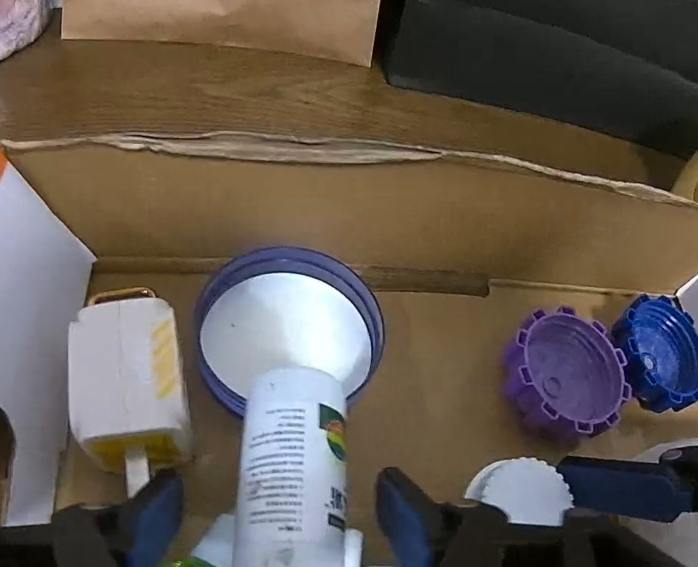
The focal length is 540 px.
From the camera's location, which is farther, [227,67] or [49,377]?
[227,67]

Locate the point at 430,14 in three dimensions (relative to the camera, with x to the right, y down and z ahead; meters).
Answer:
(0.051, -0.157, 0.288)

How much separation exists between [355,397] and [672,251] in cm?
17.3

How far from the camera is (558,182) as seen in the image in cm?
19.4

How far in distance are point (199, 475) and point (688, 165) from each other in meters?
0.34

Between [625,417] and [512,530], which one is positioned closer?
[512,530]

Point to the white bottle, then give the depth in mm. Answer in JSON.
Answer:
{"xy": [292, 458], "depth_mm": 129}

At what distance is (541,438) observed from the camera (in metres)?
0.20

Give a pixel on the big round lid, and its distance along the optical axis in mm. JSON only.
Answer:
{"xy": [290, 327], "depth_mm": 199}

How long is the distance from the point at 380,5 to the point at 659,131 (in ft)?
0.71

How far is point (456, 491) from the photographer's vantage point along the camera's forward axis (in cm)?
18.3

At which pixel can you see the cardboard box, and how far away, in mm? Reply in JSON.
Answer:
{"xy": [356, 160], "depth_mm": 178}

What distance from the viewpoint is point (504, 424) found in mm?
201

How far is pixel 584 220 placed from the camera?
21.3 cm

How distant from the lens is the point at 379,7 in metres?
0.32

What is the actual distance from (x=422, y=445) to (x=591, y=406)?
7.0 centimetres

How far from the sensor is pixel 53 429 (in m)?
0.16

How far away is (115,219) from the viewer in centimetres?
18.5

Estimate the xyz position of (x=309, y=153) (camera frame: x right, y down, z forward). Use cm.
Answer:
(-1.2, -4.3, 17.4)

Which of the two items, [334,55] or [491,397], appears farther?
[334,55]
